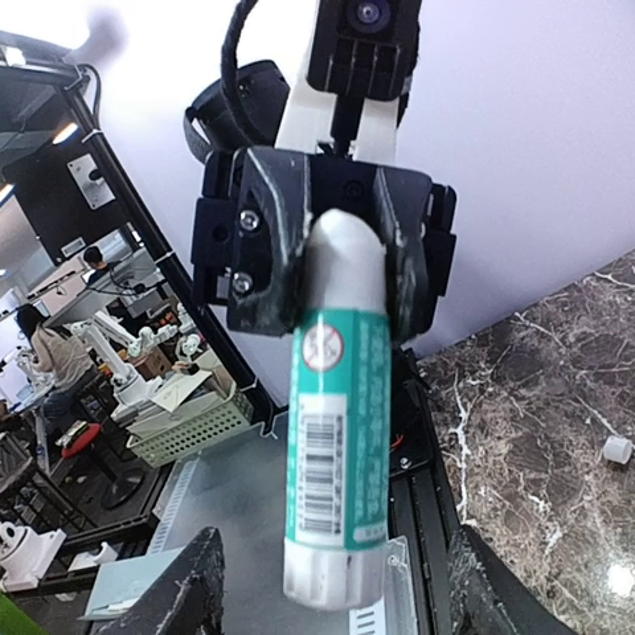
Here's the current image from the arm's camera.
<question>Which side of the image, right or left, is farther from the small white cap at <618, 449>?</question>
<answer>Left.</answer>
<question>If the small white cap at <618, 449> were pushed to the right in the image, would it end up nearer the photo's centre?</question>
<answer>No.</answer>
